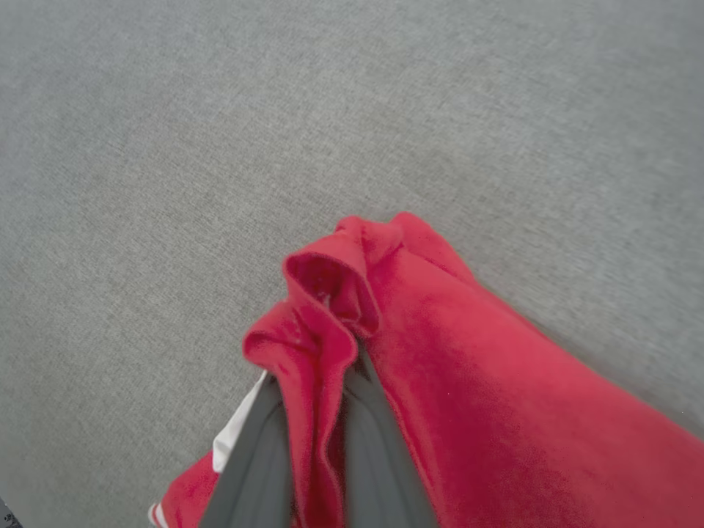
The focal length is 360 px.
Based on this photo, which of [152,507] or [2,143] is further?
[2,143]

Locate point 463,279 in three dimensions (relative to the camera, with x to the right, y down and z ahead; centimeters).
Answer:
(4.4, 0.6, 14.9)

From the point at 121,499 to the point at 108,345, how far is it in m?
0.072

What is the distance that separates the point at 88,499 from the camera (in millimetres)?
157

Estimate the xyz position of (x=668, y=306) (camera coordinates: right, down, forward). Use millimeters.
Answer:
(122, 17, 149)

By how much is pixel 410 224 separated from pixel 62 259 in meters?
0.182

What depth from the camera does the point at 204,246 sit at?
0.552 ft

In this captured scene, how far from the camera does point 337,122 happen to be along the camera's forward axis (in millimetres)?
180

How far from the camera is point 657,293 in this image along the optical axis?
0.151 meters

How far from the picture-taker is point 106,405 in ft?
0.526

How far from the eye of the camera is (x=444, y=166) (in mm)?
169

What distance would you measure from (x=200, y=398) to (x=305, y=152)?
0.125m

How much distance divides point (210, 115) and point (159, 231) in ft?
0.227

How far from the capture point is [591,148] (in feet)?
0.554

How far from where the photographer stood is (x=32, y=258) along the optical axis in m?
0.179

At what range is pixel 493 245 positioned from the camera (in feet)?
0.520

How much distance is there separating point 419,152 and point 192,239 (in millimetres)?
116

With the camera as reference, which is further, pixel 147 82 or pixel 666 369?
pixel 147 82

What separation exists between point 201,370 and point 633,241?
19.1 centimetres

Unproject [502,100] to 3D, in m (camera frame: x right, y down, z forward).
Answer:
(0.071, -0.078, 0.178)
